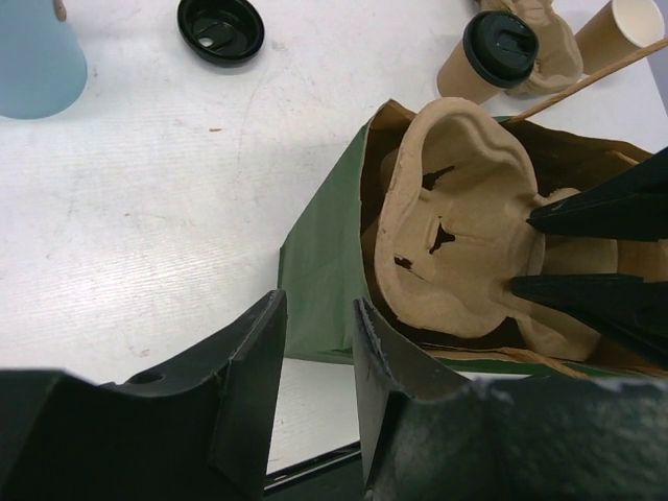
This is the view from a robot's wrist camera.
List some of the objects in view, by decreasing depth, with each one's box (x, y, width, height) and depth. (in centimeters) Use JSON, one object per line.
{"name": "brown paper cup", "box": [576, 0, 89, 74], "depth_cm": 51.8}
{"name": "brown paper cup", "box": [437, 42, 65, 62], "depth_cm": 47.1}
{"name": "black plastic cup lid", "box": [177, 0, 87, 67], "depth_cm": 44.5}
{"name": "black plastic cup lid", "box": [462, 10, 77, 79], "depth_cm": 43.0}
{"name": "light blue container", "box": [0, 0, 87, 119], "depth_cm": 33.1}

